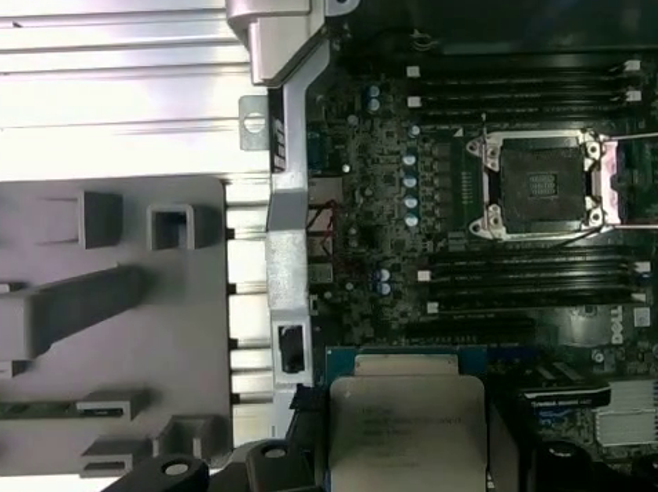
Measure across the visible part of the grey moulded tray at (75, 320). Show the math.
Physical span: about 19.9 cm
Opposite edges: (75, 182), (84, 474)
Apparent span = sqrt((84 - 75)^2 + (474 - 182)^2) = 292 px
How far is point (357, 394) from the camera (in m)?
0.14
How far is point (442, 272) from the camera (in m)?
0.37
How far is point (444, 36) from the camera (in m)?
0.33
